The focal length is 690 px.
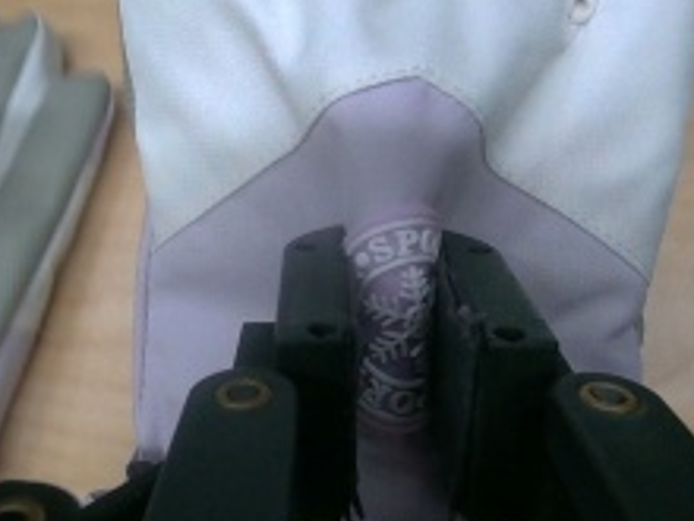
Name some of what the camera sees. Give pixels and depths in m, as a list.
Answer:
- white glove [408,55]: 0.090 m

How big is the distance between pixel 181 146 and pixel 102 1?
221 millimetres

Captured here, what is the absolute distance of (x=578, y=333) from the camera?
12.9 cm

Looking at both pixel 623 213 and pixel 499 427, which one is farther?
pixel 623 213

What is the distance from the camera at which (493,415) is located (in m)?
0.08

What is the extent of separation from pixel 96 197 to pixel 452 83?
0.18 metres

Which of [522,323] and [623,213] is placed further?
[623,213]

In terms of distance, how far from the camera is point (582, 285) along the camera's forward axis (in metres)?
0.12

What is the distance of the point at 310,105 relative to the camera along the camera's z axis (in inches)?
3.63

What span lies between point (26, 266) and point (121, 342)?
37 millimetres

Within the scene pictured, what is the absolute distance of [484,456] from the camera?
0.253 feet

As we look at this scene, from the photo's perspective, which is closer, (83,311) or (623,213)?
(623,213)

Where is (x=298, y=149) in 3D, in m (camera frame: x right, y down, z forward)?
(-0.007, -0.015, 0.095)

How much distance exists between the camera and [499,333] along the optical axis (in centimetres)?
7.7

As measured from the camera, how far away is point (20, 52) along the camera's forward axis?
0.822 feet

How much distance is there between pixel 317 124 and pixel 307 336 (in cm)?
3.2

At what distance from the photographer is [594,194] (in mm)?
114

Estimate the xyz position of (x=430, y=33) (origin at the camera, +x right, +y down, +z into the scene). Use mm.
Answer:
(11, -30, 91)
